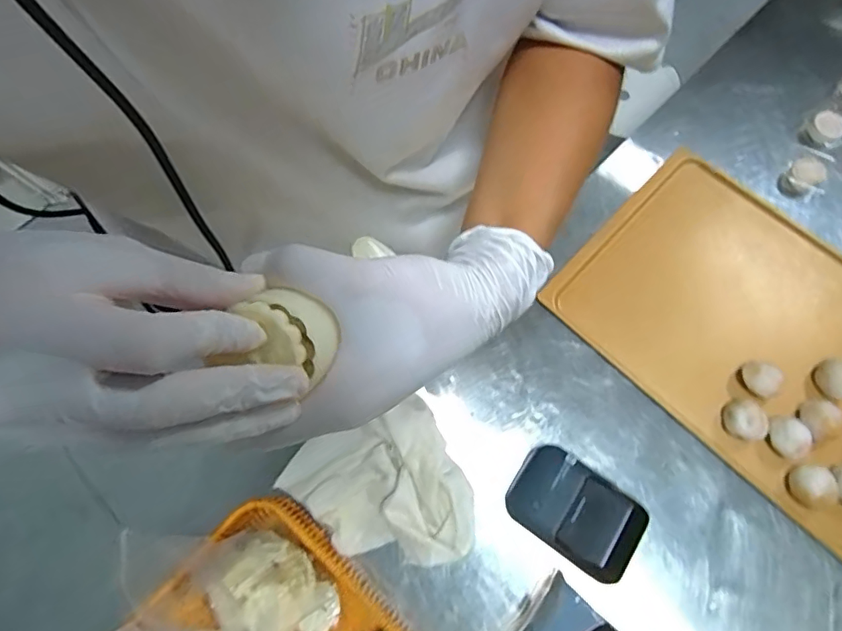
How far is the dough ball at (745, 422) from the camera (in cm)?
57.4
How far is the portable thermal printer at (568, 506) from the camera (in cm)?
53.8
